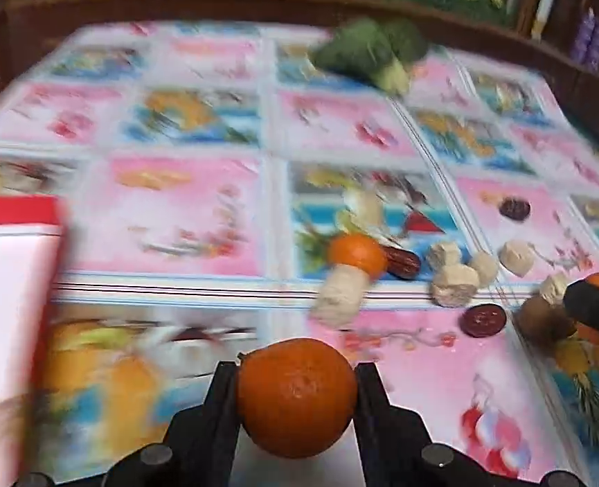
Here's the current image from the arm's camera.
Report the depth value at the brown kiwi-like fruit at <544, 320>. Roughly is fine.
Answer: 0.23 m
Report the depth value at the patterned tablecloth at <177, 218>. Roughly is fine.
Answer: 0.27 m
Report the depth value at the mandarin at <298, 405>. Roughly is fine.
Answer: 0.10 m
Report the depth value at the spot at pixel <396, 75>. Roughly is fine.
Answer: 0.47 m
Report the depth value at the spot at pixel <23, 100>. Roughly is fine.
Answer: 0.37 m
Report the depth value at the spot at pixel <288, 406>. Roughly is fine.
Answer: 0.10 m
